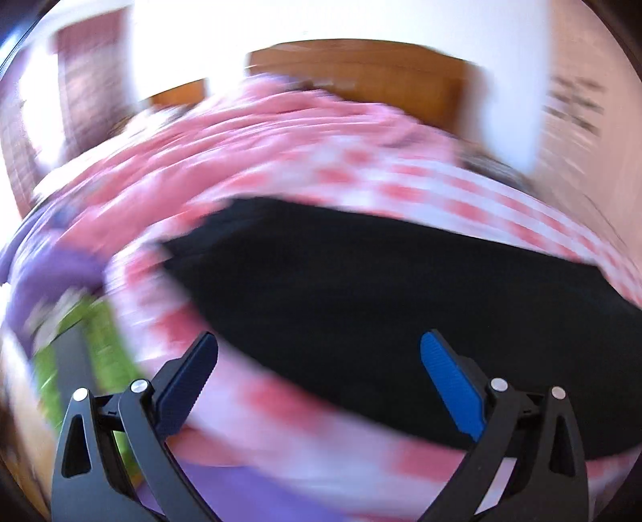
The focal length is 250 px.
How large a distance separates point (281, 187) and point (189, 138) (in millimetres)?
664

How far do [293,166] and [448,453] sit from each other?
436mm

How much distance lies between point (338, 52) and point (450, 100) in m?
0.843

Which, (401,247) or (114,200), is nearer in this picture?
(401,247)

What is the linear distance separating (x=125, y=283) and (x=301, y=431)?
23.8 cm

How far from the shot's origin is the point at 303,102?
1161 millimetres

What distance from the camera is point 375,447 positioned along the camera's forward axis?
127 mm

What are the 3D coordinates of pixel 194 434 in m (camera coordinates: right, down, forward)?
(-0.092, 0.124, 0.131)

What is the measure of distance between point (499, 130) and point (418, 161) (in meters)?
1.481

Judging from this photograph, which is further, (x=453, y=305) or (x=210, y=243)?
(x=210, y=243)

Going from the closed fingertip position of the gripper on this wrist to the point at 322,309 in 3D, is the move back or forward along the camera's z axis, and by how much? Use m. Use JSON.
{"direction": "forward", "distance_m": 0.064}

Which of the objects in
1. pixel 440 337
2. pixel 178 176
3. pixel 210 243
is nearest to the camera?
pixel 440 337

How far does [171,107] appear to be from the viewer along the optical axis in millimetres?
2211

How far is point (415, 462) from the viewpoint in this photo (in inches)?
4.54

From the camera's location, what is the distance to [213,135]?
688 mm

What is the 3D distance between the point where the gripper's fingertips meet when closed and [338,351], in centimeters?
5.2

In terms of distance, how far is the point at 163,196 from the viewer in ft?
1.322

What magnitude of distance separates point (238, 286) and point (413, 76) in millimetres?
1697

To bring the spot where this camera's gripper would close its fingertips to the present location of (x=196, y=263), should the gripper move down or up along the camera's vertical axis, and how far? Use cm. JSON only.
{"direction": "up", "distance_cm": 3.5}

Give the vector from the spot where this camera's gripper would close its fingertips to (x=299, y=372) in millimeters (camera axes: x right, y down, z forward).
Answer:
(-15, 42, 33)

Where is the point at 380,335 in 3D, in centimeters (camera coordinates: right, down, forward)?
(4.6, 5.4, 18.0)

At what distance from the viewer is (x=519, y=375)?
0.142 meters

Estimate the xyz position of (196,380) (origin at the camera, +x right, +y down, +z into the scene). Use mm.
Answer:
(-48, 45, 80)

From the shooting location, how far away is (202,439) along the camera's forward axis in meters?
0.130

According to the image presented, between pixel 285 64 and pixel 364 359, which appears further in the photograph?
pixel 285 64

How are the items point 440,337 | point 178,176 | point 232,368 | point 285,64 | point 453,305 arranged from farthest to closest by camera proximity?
point 285,64 → point 178,176 → point 453,305 → point 232,368 → point 440,337

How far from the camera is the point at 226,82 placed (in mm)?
1858
